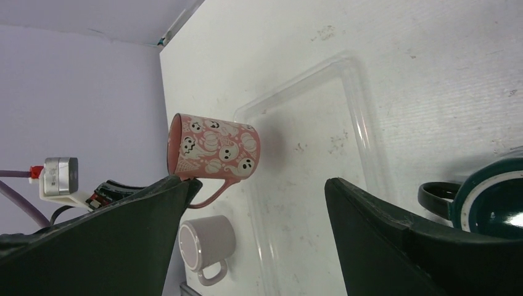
(1) Someone told to hand over the left one of the dark green mug at (483, 211) and the pink ghost-patterned mug at (213, 145), as seen in this photo, gives the dark green mug at (483, 211). Was that wrong?
Solution: yes
(2) Using top-left origin pixel coordinates, which of the pink ghost-patterned mug at (213, 145) or the dark green mug at (483, 211) has the maximum vertical coordinate?
Solution: the dark green mug
(3) Suppose a robot labels objects in order along a horizontal pass, and the pink ghost-patterned mug at (213, 145) gets a later label than the dark green mug at (483, 211). Did it start at the left or right?
Solution: right
(4) If this scene were split into depth-ordered layers for compositing, would the layer for the pink ghost-patterned mug at (213, 145) sit below the layer for the dark green mug at (483, 211)?
Solution: yes
